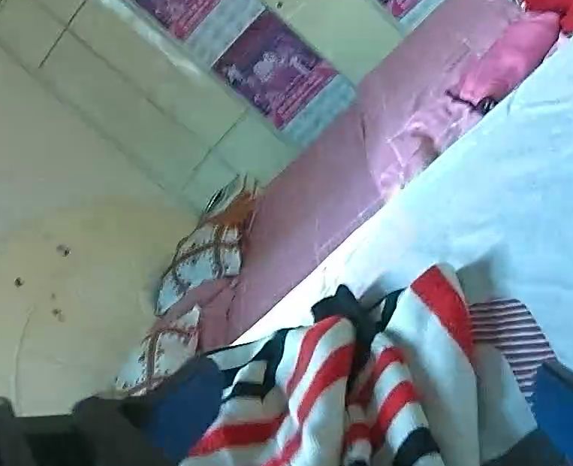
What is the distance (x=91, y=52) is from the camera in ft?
8.32

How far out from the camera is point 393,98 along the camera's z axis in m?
1.54

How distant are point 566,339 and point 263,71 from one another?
8.179 feet

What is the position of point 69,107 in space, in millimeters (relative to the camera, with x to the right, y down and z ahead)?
(-1123, -630, 2642)

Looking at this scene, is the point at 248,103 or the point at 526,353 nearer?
the point at 526,353

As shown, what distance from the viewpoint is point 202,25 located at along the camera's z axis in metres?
2.48

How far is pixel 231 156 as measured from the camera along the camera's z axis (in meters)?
2.75

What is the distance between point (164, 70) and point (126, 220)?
2.566 feet

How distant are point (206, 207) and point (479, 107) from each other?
1953 millimetres

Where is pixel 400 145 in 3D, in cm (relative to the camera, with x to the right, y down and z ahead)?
(25.5, -19.9, 122.6)

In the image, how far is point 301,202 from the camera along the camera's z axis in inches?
68.73

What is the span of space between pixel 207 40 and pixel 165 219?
85.9 cm

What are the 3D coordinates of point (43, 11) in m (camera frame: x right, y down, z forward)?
(-1.254, -1.091, 2.446)

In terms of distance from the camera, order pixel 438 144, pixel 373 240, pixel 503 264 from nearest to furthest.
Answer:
pixel 503 264
pixel 373 240
pixel 438 144

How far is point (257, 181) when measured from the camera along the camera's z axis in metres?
2.79

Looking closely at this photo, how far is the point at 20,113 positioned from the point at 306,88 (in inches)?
53.66

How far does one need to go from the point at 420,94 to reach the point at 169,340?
0.90 meters

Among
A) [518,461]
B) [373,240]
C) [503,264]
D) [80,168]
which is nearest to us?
[518,461]

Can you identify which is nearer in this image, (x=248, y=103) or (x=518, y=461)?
(x=518, y=461)

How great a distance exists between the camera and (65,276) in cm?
180.3

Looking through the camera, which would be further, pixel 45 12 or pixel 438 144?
pixel 45 12

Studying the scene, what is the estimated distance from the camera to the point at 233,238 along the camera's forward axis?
189.8cm

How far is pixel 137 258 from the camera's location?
2172mm
